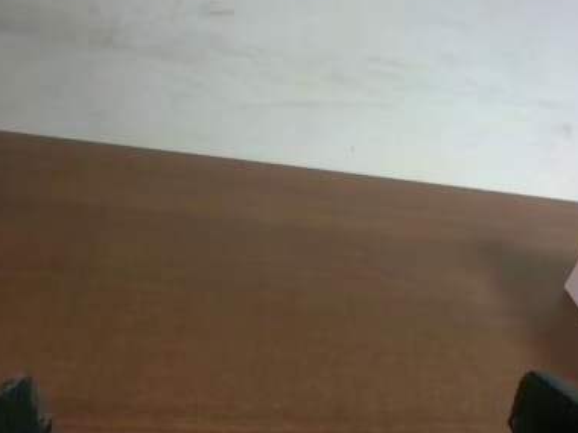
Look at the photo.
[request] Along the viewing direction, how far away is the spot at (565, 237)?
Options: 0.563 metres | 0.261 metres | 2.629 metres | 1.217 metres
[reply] 0.563 metres
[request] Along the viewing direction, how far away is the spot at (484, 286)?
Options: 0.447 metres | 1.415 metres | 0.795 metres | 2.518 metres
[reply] 0.447 metres
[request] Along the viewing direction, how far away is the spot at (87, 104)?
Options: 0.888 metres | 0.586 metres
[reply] 0.586 metres
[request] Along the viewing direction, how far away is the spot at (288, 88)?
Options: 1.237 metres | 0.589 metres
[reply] 0.589 metres
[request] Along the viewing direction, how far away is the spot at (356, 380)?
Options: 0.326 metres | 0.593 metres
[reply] 0.326 metres
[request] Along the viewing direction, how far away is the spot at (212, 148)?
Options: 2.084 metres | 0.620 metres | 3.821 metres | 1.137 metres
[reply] 0.620 metres
